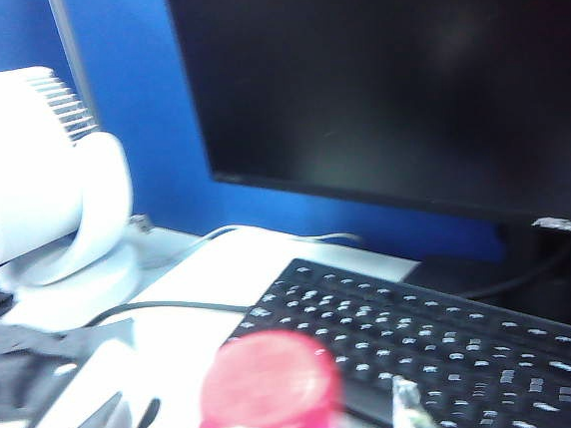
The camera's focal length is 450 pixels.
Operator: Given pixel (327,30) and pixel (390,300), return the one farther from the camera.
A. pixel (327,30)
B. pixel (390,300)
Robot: B
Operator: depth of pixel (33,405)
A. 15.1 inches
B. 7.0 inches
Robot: A
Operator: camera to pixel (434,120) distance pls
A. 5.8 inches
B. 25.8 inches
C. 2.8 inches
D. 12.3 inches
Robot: D
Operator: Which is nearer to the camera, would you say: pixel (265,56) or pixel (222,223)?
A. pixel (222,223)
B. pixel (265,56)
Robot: B
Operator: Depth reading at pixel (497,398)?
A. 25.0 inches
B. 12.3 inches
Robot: B
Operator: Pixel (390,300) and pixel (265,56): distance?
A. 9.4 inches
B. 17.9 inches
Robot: A
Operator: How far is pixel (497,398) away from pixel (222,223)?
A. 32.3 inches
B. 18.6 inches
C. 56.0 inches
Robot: B
